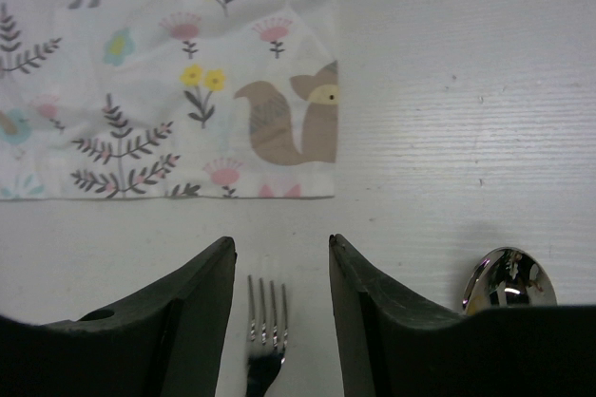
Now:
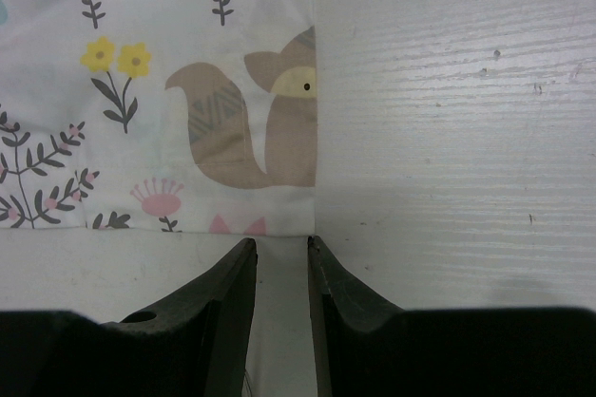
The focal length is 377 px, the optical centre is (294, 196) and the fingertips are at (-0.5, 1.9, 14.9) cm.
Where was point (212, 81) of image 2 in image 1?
[268, 93]
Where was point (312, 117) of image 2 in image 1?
[334, 117]
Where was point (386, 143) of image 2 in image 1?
[384, 134]
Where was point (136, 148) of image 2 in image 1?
[209, 138]
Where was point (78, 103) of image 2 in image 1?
[171, 107]
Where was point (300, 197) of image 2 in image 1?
[325, 169]
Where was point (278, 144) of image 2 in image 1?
[310, 135]
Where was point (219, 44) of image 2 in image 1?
[273, 70]
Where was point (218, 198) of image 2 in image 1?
[266, 172]
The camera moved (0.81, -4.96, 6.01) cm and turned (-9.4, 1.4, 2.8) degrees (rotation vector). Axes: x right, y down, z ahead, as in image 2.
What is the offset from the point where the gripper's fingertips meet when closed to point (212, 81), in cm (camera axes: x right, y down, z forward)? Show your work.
Same point in image 1: (268, 93)
Lens distortion: small
Corrected for the turn = (268, 93) rotated by (9.4, -1.4, -2.8) degrees = (250, 24)
Disparity in y = 24 − 81 = -57 px
Pixels from centre = 24 − 196 = -172 px
Depth = (focal length × move down − pixels from centre × move ahead) ÷ disparity = (377 × (-4.96) − (-172) × 6.01) ÷ (-57) = (-1869.92 − (-1033.72)) ÷ (-57) = -836.2 ÷ (-57) = 14.7 cm
Right of the camera = (x − centre x) × depth ÷ focal length = (212 − 294) × 14.7 ÷ 377 = -3.2 cm
Down from the camera = (y − centre y) × depth ÷ focal length = (81 − 196) × 14.7 ÷ 377 = -4.5 cm
Offset = (right, down, depth) − fingertips = (-3.2, -4.5, 14.7) − (-0.5, 1.9, 14.9) = (-2.7, -6.4, -0.2) cm
Between the fingers? no
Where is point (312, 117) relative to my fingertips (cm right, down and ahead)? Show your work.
Same point in image 1: (334, 117)
Lens distortion: small
Corrected for the turn = (334, 117) rotated by (9.4, -1.4, -2.8) degrees = (321, 48)
Disparity in y = 48 − 117 = -69 px
Pixels from centre = 48 − 196 = -148 px
Depth = (focal length × move down − pixels from centre × move ahead) ÷ disparity = (377 × (-4.96) − (-148) × 6.01) ÷ (-69) = (-1869.92 − (-889.48)) ÷ (-69) = -980.44 ÷ (-69) = 14.2 cm
Right of the camera = (x − centre x) × depth ÷ focal length = (312 − 294) × 14.2 ÷ 377 = 0.7 cm
Down from the camera = (y − centre y) × depth ÷ focal length = (117 − 196) × 14.2 ÷ 377 = -3.0 cm
Offset = (right, down, depth) − fingertips = (0.7, -3.0, 14.2) − (-0.5, 1.9, 14.9) = (1.2, -4.9, -0.7) cm
Between the fingers? no
